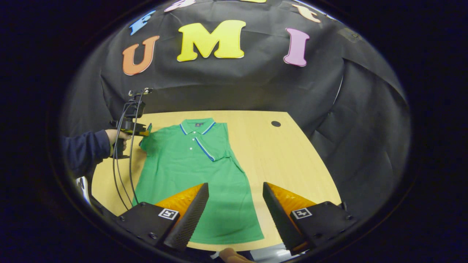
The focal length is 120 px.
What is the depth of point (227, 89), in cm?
61.3
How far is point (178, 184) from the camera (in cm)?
30.9
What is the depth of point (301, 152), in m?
0.453
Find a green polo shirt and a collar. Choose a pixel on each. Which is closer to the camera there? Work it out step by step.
Green polo shirt: at (191, 158), depth ≈ 40.5 cm
Collar: at (187, 125), depth ≈ 56.1 cm
Compare the depths: 40.5 < 56.1
Closer to the camera: green polo shirt
